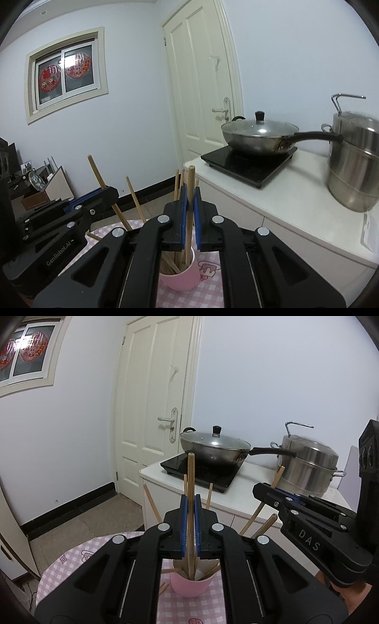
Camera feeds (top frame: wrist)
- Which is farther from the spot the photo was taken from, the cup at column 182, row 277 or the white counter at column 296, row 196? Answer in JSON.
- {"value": "white counter"}
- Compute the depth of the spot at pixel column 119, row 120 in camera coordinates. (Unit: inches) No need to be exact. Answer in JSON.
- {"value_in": 54}
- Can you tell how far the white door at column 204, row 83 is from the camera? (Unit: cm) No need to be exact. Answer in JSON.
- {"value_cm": 104}
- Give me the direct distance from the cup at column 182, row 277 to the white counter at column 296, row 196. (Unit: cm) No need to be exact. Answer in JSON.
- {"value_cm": 35}
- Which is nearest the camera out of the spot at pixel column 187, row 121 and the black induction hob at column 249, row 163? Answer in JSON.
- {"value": "black induction hob at column 249, row 163"}
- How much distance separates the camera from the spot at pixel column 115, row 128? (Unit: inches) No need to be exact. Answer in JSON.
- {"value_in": 54}
